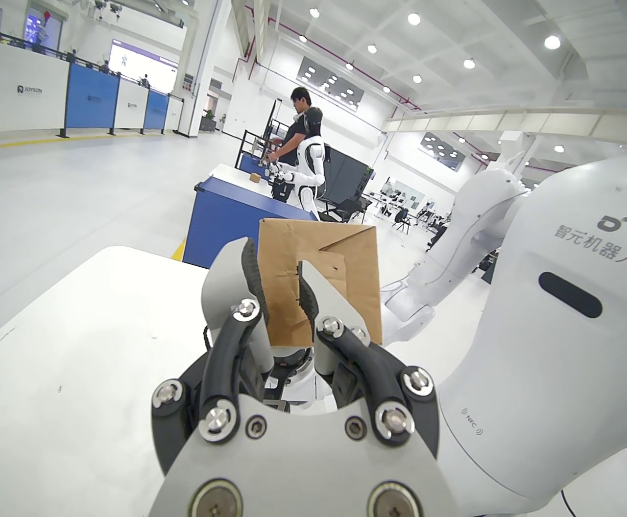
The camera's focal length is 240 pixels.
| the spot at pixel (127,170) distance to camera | 3.1 m |
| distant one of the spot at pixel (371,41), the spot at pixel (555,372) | the spot at pixel (371,41) |
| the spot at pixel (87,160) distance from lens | 2.8 m |
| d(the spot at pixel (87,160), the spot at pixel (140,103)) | 2.8 m |
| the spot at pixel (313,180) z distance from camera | 2.3 m |
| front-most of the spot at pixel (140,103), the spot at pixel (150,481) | the spot at pixel (150,481) |
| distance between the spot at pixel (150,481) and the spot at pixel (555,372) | 0.5 m |
